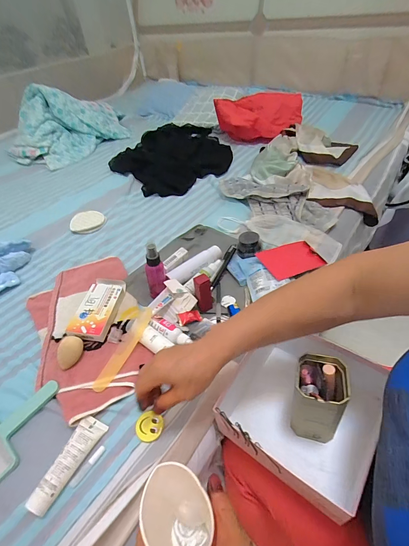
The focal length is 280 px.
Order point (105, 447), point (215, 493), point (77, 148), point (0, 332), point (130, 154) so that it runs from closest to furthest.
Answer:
point (215, 493), point (105, 447), point (0, 332), point (130, 154), point (77, 148)

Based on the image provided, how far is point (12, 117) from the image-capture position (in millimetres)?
1337

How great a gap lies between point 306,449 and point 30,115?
4.991 feet

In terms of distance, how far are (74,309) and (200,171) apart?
0.653 metres

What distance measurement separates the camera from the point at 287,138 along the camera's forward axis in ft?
3.459

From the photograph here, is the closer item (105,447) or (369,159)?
(105,447)

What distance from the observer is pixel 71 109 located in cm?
123.7

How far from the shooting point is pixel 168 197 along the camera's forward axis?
2.980ft

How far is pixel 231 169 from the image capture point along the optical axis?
104.6 centimetres

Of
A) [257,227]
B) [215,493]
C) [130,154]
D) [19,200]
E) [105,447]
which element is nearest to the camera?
[215,493]

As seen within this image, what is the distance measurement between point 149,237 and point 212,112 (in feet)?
2.855

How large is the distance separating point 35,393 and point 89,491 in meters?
0.182

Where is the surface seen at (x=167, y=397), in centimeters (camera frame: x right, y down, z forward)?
(-4.9, 16.4, 36.6)

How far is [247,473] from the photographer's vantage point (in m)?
0.435

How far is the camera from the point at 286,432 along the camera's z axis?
446 mm

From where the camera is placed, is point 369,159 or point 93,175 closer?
point 369,159

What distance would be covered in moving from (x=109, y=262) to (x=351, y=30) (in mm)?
1455

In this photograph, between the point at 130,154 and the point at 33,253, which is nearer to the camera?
the point at 33,253

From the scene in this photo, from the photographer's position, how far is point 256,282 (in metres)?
0.592

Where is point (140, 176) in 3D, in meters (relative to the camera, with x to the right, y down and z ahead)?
(-0.235, -0.357, 1.021)

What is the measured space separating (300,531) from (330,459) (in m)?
0.101

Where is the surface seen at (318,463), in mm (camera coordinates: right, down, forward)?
(169, 281, 410)

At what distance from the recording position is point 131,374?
0.476 meters
